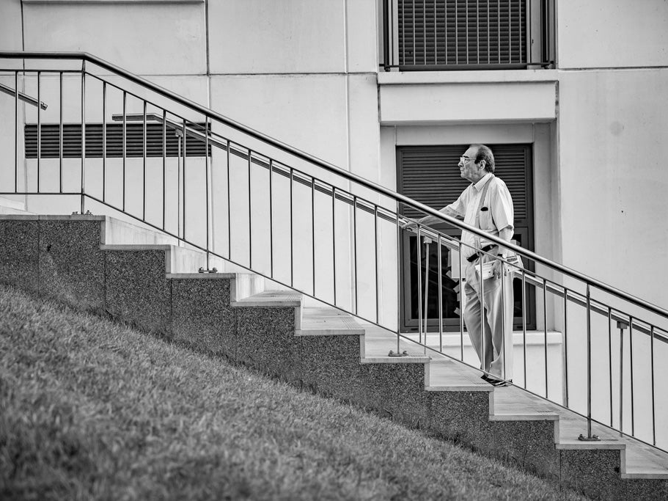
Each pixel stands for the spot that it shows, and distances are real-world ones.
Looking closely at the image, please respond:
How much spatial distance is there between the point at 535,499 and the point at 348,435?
126 cm

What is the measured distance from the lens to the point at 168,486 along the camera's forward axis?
10.0ft

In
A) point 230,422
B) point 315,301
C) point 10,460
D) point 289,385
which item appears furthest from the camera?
point 315,301

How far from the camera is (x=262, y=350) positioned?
541 cm

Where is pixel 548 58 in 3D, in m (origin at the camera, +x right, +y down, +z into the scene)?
(2.55, -2.28, 8.60)

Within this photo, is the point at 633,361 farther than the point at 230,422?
Yes

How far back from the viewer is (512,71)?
8.21 m

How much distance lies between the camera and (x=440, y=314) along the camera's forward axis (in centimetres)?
562

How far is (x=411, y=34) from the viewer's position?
28.3 feet

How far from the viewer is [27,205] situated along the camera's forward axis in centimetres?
801

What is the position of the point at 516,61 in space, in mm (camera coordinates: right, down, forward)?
(2181, -2251, 8650)

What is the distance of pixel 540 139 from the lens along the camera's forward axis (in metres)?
8.60

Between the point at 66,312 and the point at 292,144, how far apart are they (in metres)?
3.62

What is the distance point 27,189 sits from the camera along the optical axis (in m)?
8.08

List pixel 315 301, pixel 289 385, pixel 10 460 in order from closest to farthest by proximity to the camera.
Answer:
pixel 10 460, pixel 289 385, pixel 315 301

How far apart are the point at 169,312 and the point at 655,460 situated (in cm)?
402

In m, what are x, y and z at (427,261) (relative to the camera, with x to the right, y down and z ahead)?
(0.71, 0.08, 5.52)

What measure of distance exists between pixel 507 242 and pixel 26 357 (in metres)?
3.37

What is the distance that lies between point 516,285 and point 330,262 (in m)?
2.33

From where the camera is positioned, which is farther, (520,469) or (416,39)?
(416,39)

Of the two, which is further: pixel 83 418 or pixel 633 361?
pixel 633 361

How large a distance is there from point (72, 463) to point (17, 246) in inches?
117

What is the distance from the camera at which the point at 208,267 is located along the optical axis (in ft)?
19.5
